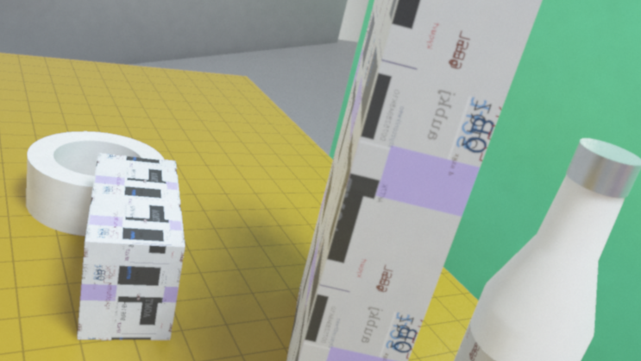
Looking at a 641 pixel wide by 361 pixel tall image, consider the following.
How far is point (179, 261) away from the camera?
410 millimetres

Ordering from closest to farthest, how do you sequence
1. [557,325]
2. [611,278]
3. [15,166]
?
1. [557,325]
2. [15,166]
3. [611,278]

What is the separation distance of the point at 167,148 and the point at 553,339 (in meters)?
0.539

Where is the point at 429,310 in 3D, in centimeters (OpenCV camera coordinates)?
(9.8, 11.7, 54.7)

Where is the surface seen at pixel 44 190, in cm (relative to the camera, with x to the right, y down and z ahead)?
(-23.1, 0.8, 52.1)

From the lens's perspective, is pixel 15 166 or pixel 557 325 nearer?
pixel 557 325

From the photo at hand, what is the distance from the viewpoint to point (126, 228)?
1.342 ft

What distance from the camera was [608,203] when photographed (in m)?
0.280

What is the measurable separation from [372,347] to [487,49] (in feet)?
0.510

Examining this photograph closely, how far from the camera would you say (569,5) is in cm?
74.2

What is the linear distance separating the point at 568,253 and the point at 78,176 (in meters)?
0.401

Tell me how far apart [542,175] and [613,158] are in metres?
0.526

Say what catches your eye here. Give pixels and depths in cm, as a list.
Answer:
- box (131,250): 39.8 cm
- bottle (543,295): 29.5 cm

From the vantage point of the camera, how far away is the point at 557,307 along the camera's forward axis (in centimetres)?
29.4

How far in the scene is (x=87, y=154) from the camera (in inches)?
23.49

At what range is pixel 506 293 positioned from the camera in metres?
0.308

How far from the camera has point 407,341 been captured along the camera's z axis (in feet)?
0.992

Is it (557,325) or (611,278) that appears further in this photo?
(611,278)
